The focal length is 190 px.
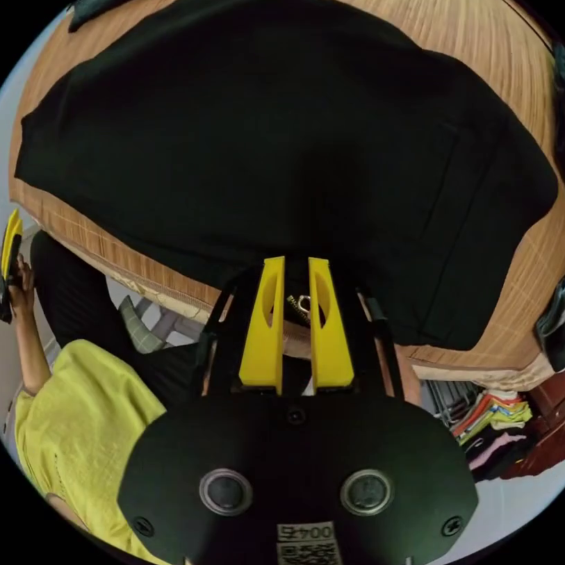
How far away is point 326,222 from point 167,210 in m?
0.184

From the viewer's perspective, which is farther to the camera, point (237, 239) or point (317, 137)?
point (237, 239)

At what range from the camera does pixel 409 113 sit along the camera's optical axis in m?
0.112

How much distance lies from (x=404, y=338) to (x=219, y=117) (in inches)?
13.39

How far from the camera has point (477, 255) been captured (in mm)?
159

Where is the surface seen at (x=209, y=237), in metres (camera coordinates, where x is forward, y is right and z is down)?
(0.215, -0.085, -0.051)

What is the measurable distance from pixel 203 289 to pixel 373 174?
26.0 centimetres

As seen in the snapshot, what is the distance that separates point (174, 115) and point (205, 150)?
0.198 feet

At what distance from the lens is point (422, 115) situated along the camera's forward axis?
10.9 cm

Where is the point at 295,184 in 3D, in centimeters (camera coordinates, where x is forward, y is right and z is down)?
(17.0, 1.1, -9.3)

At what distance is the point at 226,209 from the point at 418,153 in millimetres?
203

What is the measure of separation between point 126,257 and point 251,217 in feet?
0.783

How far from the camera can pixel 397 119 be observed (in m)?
0.118

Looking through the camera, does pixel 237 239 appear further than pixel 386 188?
Yes

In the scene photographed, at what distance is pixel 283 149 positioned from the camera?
15.4cm

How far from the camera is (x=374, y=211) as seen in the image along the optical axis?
17.0 centimetres

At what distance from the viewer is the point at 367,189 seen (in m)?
0.160

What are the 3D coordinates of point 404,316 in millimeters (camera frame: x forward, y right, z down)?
(218, 155, 46)

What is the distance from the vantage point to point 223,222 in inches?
7.96

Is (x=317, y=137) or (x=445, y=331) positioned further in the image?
(x=445, y=331)

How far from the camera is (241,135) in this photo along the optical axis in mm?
151
